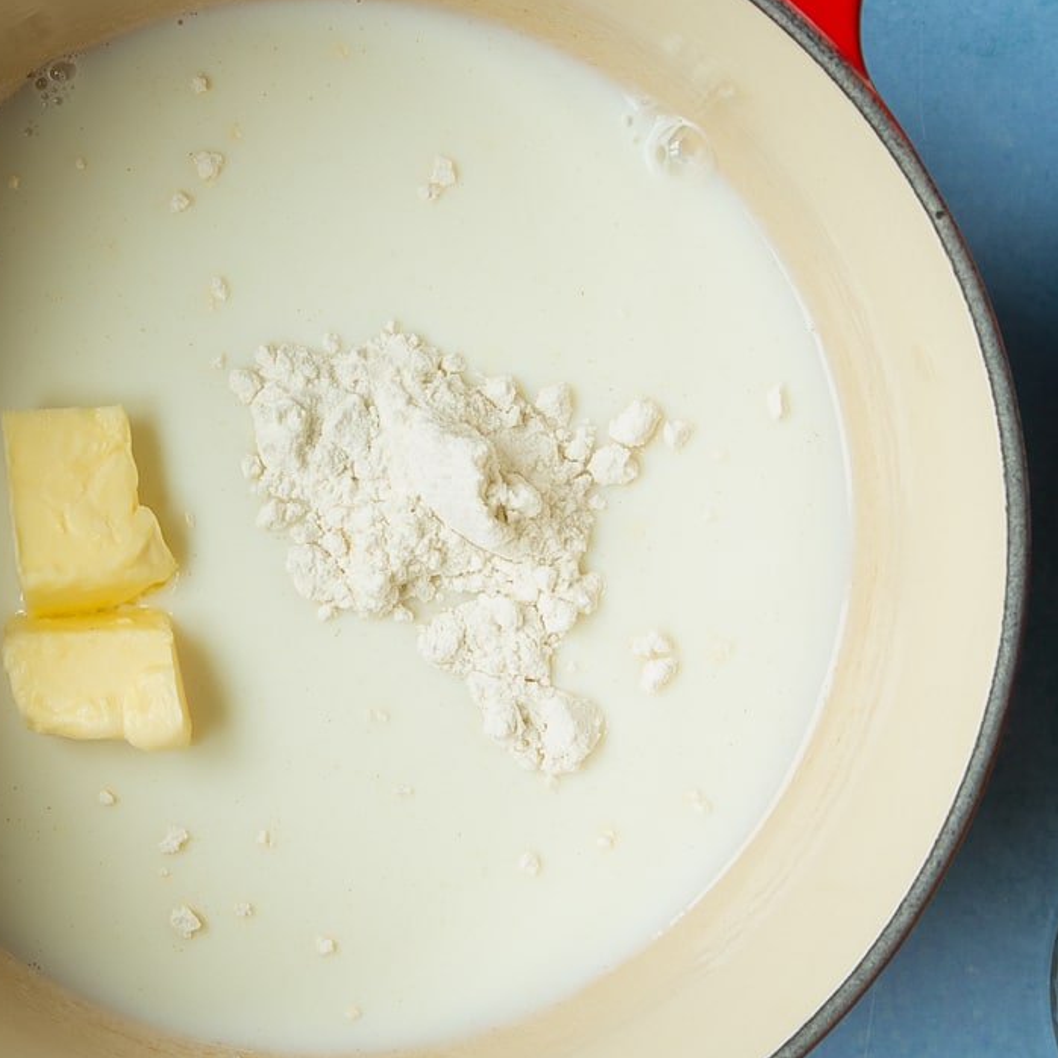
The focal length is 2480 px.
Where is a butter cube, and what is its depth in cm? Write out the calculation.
Position in the image: (79, 513)
Endpoints: (52, 411), (106, 608)
Span in the image = √((106 − 52)² + (608 − 411)²) = 204 px
True span ≈ 3.7 cm
Distance from the camera = focal length × true span / span in the image = 2480 × 3.7 / 204 = 45.0 cm
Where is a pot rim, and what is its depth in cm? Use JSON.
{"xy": [940, 840], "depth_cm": 40.7}
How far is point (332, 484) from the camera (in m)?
0.455
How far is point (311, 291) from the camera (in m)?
0.462
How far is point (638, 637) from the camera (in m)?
0.461
